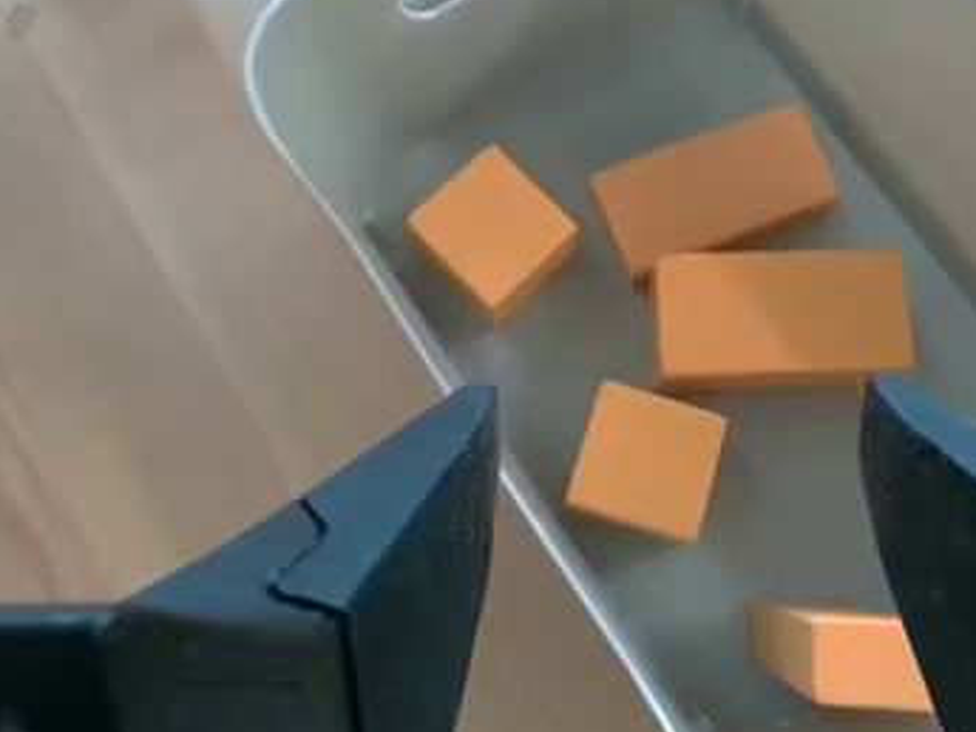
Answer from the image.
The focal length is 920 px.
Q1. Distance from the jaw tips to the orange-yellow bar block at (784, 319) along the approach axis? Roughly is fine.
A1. 10 cm

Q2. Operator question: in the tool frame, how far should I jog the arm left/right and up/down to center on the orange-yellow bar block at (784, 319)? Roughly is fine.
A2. Right: 3 cm, then down: 3 cm

